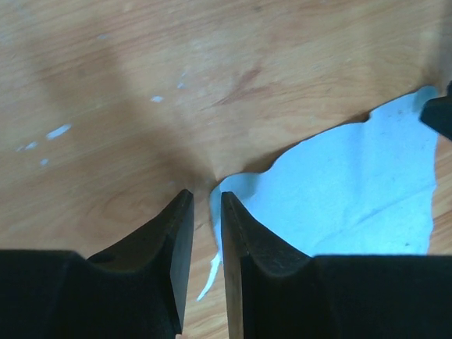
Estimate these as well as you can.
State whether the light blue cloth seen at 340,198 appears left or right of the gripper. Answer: Right.
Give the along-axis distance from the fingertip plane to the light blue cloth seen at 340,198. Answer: About 2.1 cm.
